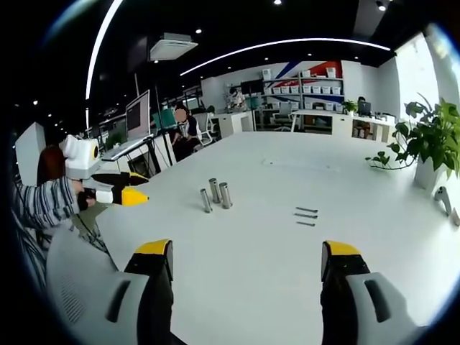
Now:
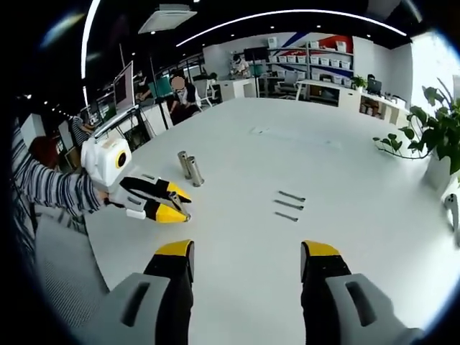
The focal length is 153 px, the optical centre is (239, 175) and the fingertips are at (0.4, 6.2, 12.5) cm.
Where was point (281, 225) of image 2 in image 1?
[303, 230]
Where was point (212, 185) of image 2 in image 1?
[240, 207]
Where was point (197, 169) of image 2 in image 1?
[228, 194]
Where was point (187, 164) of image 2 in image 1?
[219, 189]
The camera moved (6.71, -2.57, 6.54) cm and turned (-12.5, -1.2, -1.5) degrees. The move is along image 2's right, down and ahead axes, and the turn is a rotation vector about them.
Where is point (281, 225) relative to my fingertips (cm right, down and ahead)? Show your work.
In image 1: (303, 230)
Lens distortion: too large to triangulate
Depth ≈ 22.3 cm
Right of the camera ≈ 6.6 cm
Down from the camera ≈ 7.7 cm
Offset = (right, down, depth) - fingertips = (6.6, 7.7, 22.3) - (0.4, 6.2, 12.5) = (6.2, 1.5, 9.8) cm
Between the fingers? no
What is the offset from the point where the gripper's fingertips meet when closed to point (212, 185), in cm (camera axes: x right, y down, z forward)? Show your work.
In image 1: (240, 207)
Lens distortion: small
With the camera's turn undone = (240, 207) rotated by (12.5, 1.2, 1.5) degrees = (243, 173)
Disparity in x = 243 - 212 = 31 px
Pixels from centre = 243 - 239 = 4 px
Depth = (focal length * move right - pixels from centre * move ahead) / disparity = (153 * 6.71 - 4 * 6.54) / 31 = (1026.63 - 26.16) / 31 = 1000.47 / 31 = 32.3 cm
Right of the camera = (x - centre x) * depth / focal length = (212 - 239) * 32.3 / 153 = -5.7 cm
Down from the camera = (y - centre y) * depth / focal length = (185 - 175) * 32.3 / 153 = 2.1 cm
Offset = (right, down, depth) - fingertips = (-5.7, 2.1, 32.3) - (0.4, 6.2, 12.5) = (-6.1, -4.1, 19.8) cm
Between the fingers? no
